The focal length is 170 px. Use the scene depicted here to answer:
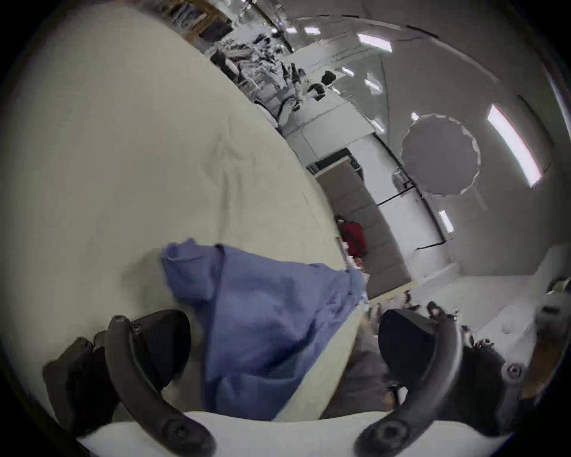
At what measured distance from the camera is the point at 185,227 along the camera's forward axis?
5.10 inches

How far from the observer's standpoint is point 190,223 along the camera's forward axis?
13.7cm

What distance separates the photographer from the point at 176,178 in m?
0.140

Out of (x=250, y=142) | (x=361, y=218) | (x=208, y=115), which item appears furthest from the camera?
(x=361, y=218)

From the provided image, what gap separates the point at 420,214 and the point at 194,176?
7805mm

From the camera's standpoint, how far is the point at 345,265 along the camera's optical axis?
823mm

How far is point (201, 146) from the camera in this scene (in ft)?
0.649

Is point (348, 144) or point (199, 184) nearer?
point (199, 184)

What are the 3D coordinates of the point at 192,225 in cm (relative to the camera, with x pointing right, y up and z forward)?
(-8.4, 0.4, 13.9)

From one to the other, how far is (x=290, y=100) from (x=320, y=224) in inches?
90.49

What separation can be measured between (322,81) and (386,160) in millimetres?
5909

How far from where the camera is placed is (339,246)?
2.882ft

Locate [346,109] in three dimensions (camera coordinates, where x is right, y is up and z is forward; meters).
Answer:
(1.252, 2.444, 2.760)

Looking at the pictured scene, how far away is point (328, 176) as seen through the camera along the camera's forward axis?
4.692 ft

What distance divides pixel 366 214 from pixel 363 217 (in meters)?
0.034

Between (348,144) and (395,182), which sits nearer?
(348,144)

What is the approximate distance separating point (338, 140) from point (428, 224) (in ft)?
18.717

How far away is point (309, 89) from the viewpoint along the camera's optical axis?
190.1 centimetres

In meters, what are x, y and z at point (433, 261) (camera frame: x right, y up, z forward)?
(6.090, -1.345, 5.130)

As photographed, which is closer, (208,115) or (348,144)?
(208,115)

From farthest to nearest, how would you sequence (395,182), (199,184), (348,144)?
(395,182)
(348,144)
(199,184)

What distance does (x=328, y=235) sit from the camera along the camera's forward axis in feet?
2.379

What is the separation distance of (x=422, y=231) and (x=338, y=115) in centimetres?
571.3
